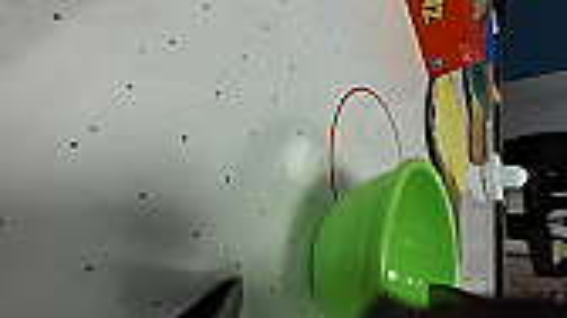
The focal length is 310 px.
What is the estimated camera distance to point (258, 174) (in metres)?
0.144

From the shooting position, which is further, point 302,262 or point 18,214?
point 302,262

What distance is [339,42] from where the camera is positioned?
215mm

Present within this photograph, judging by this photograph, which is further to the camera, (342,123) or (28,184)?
(342,123)

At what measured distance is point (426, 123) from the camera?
0.355 m

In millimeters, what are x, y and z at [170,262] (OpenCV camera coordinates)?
(-40, 36, 108)

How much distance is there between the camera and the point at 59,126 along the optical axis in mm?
87

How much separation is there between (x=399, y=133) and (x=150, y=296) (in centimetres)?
25.1

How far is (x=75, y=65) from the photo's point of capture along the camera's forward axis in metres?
0.091

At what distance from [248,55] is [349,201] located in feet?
0.278

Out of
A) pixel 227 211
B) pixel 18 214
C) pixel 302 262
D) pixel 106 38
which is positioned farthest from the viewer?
pixel 302 262

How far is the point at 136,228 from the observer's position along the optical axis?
10.0cm

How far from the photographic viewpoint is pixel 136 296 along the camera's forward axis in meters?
0.098

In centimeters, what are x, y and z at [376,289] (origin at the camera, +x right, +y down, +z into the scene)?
(3.4, 4.7, 11.1)

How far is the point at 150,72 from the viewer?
0.357 feet

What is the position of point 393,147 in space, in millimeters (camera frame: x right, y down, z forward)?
(97, -10, 271)

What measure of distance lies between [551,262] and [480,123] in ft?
5.787

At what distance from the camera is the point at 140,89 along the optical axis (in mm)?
105

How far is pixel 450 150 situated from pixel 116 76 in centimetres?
38.3

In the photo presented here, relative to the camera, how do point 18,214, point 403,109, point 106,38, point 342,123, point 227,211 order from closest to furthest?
point 18,214
point 106,38
point 227,211
point 342,123
point 403,109

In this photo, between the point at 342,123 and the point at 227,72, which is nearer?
the point at 227,72

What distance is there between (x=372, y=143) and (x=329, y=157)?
0.215 ft

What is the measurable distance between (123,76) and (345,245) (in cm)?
10.6
